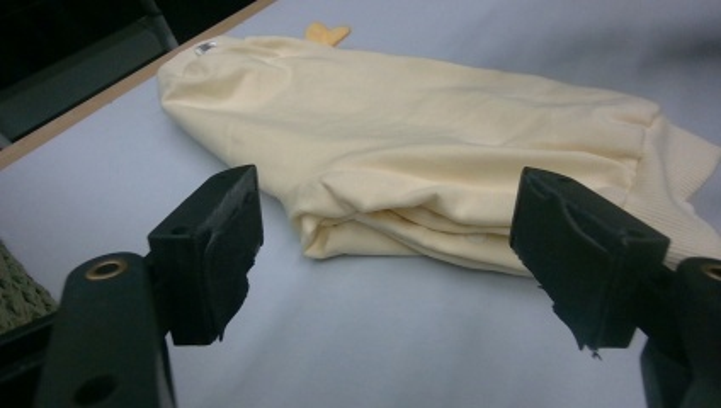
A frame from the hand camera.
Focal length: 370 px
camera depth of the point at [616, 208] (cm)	8
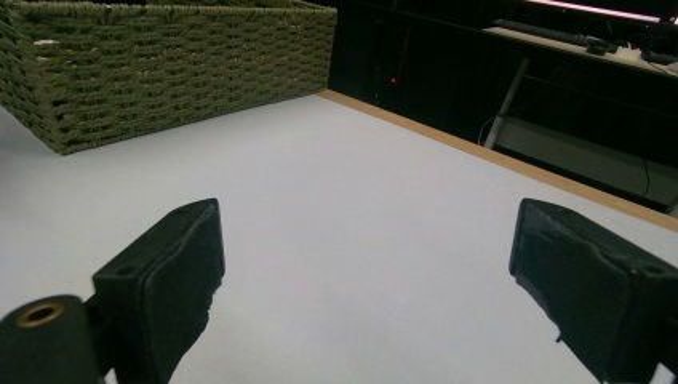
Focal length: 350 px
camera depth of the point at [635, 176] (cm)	145
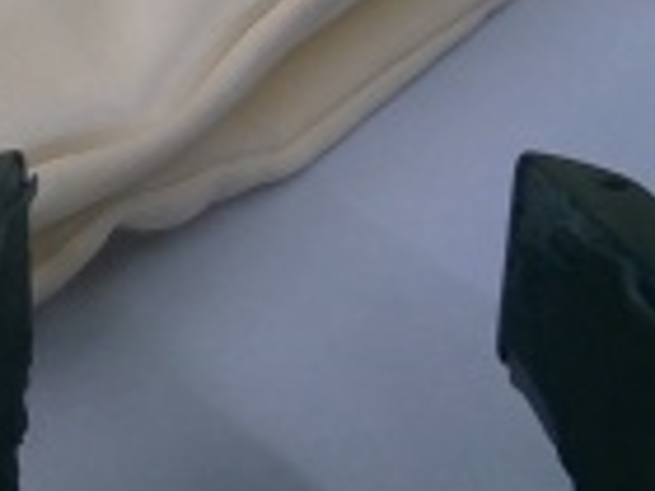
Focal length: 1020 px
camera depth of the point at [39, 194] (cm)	10
